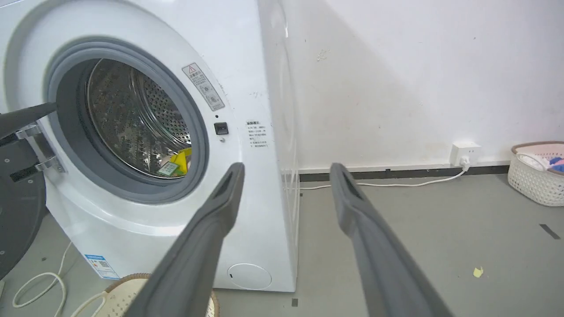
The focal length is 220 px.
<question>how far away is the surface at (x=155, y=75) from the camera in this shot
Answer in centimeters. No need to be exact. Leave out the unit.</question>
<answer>35</answer>
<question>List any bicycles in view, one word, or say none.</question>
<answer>None</answer>
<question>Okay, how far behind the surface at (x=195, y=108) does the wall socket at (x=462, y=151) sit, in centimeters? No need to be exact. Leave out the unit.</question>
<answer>47</answer>
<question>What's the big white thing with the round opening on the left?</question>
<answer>A front-loading washing machine</answer>
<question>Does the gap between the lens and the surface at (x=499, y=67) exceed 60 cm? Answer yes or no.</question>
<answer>yes</answer>
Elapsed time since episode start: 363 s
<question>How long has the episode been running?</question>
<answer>The episode has been running for 363 seconds.</answer>
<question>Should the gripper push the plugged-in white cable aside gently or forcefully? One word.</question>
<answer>Gently</answer>
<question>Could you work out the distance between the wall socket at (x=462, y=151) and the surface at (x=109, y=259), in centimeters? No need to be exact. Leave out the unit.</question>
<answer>129</answer>
